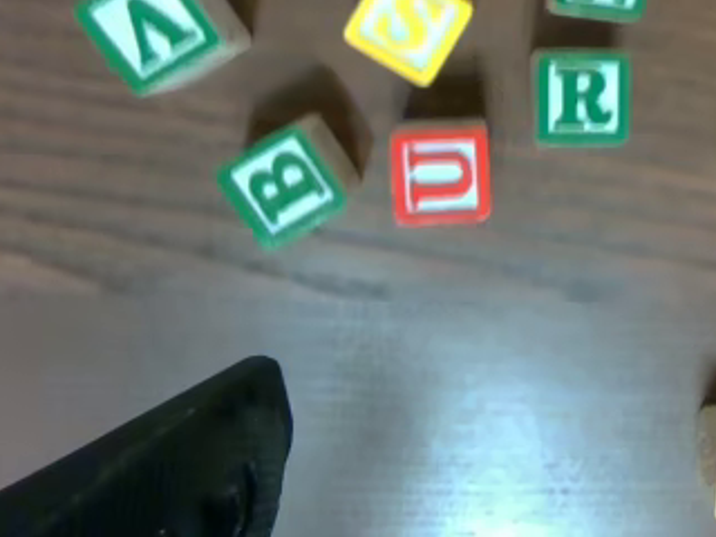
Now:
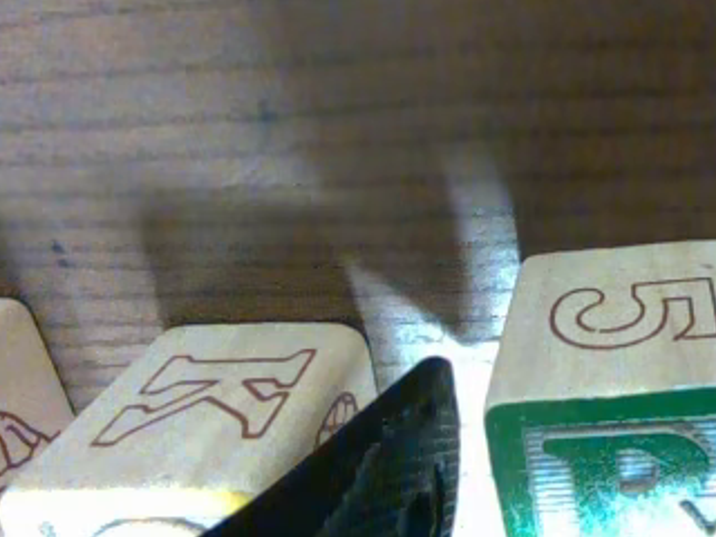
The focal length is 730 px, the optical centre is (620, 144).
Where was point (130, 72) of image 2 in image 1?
out of view
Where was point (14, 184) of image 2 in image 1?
out of view
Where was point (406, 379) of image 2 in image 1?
on the gripper
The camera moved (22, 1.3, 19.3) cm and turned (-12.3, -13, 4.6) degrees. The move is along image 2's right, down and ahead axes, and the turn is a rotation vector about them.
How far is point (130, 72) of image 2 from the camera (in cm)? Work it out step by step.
Match in image 1: out of view, so can't triangulate
Estimated depth ≈ 9.1 cm
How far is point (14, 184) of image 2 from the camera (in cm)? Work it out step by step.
Match in image 1: out of view, so can't triangulate
Estimated depth ≈ 9.7 cm
